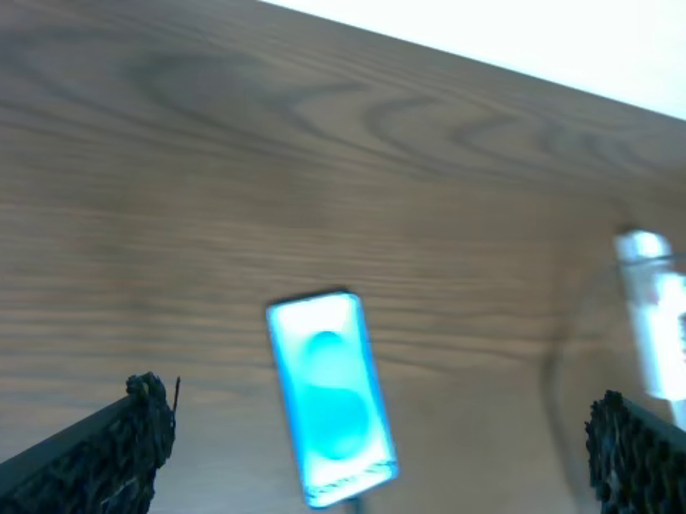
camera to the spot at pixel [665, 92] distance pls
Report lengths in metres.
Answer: The depth is 0.630 m.
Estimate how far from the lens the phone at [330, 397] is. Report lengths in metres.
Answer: I'd say 0.368 m.
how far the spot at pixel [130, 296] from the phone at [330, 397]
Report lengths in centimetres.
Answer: They're about 16.4 cm apart.
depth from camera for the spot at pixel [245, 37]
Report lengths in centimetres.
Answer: Close to 41.7 cm.
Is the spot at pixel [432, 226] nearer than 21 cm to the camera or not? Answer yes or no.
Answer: no
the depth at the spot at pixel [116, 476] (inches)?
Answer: It's 3.4 in away.
